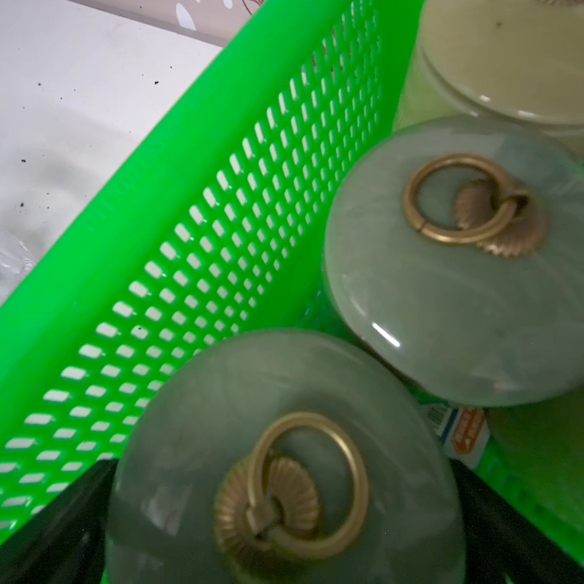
the green basket at x=187, y=258 forward distance from tips along the gripper's axis	0.042 m.
the green basket at x=187, y=258 left-right relation to gripper	Left.
wrist-cam vertical offset from the gripper's centerline to the green basket at x=187, y=258	Up 0.046 m.
